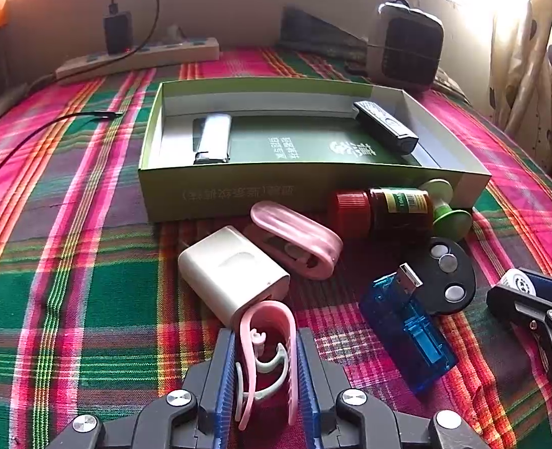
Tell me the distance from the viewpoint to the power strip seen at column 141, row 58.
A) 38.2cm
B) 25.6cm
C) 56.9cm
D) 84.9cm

A)

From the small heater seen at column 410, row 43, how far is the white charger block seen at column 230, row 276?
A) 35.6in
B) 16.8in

B)

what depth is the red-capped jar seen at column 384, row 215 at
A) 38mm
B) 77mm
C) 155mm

C)

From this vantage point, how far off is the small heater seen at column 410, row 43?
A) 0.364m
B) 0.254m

A)

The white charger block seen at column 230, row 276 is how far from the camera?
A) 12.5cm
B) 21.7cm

A)

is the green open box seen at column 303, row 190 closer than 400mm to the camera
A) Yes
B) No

A)

